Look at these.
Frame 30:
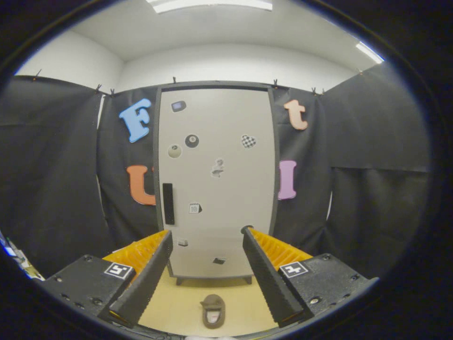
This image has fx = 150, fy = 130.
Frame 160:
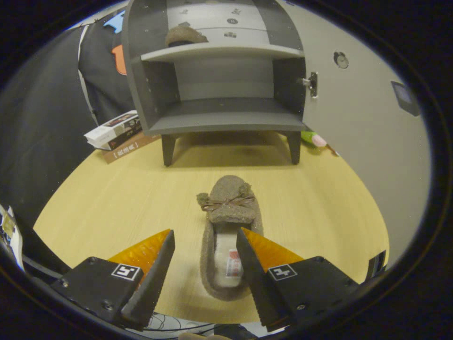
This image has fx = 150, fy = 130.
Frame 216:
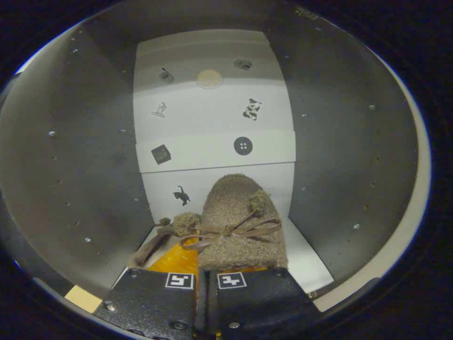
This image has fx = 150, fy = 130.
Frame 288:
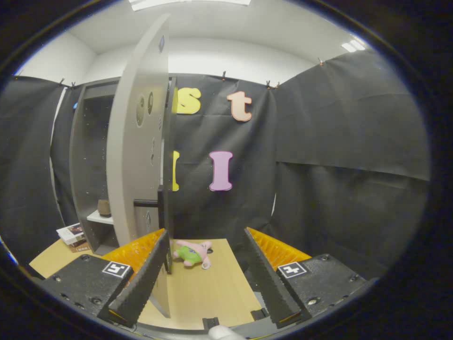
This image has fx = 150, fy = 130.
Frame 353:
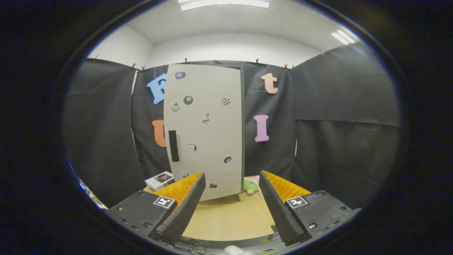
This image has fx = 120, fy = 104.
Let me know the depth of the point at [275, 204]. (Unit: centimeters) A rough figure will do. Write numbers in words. eight centimetres
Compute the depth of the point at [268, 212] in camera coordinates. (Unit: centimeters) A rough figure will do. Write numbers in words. thirty-eight centimetres
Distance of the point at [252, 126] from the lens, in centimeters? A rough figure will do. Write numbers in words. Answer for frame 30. forty-five centimetres
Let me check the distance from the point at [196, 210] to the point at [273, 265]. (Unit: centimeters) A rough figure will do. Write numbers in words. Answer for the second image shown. nineteen centimetres
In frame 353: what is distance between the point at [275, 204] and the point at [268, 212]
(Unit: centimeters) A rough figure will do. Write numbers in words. forty-eight centimetres
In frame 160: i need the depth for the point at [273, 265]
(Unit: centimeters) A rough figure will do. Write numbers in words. eight centimetres
